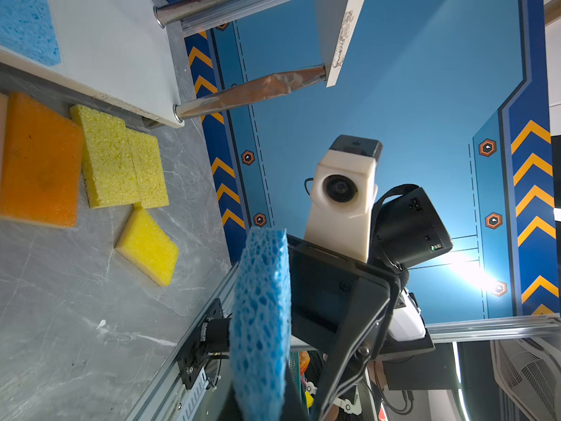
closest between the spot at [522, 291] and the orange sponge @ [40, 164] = The orange sponge @ [40, 164]
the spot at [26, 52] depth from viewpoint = 17.0 cm
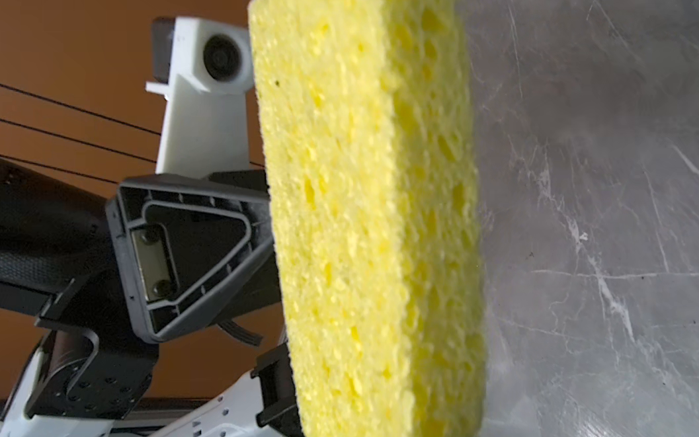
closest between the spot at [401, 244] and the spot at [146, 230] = The spot at [401, 244]
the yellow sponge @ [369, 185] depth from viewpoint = 7.8 cm
